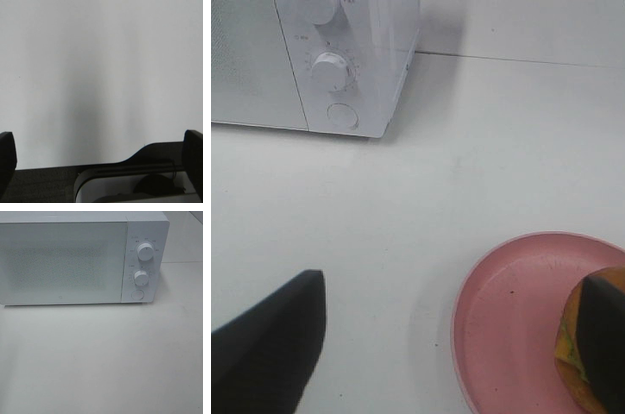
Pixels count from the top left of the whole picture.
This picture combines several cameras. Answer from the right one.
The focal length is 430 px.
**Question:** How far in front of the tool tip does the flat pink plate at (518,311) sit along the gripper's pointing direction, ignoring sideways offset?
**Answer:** 21.7 centimetres

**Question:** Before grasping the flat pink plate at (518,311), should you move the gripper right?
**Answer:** Yes

